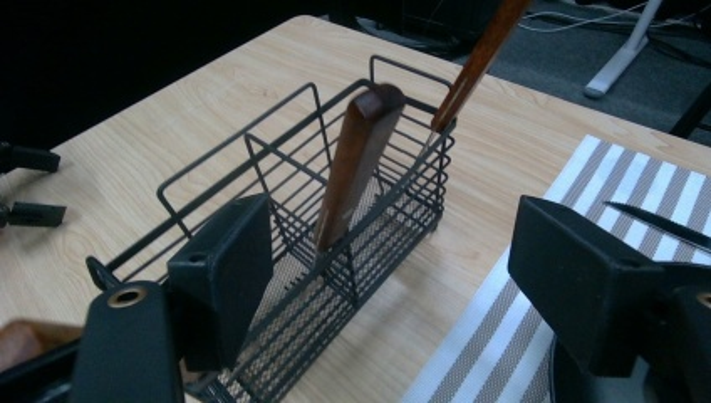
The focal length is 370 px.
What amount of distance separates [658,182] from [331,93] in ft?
1.21

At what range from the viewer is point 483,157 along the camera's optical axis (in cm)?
38.2

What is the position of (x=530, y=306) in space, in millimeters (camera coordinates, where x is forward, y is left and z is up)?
(276, -134, -80)

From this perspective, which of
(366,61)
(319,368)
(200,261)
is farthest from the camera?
(366,61)

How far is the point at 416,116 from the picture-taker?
436 mm

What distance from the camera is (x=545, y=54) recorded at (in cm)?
163.7

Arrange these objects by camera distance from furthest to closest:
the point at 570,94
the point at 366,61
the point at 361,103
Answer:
1. the point at 570,94
2. the point at 366,61
3. the point at 361,103

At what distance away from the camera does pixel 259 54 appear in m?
0.57

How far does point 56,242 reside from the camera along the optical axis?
0.36 meters

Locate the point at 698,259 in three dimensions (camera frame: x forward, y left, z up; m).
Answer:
(0.287, -0.272, -0.046)

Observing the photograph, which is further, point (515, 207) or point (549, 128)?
point (549, 128)

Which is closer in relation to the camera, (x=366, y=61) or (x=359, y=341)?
(x=359, y=341)

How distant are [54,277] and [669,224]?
547 mm

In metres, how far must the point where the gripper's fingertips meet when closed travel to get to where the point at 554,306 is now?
0.05

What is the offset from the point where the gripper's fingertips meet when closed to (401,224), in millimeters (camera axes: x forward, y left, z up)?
(220, -34, -14)

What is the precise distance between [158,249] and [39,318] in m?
0.10

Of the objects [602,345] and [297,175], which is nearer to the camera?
[602,345]

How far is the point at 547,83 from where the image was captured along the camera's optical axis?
4.916 ft

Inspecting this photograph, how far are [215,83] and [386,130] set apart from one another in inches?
19.31

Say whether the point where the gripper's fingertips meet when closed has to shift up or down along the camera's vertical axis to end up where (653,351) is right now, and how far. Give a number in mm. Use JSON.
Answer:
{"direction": "down", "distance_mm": 20}

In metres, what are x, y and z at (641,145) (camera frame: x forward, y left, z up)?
(0.374, -0.296, 0.058)

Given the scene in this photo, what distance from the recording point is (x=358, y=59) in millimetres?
529

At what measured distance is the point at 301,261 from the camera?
312 mm

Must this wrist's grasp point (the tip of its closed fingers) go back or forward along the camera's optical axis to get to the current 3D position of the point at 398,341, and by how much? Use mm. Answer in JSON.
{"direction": "forward", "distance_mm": 157}

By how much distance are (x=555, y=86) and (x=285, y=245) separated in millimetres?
1550

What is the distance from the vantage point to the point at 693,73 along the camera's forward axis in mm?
1449

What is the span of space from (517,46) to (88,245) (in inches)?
73.49
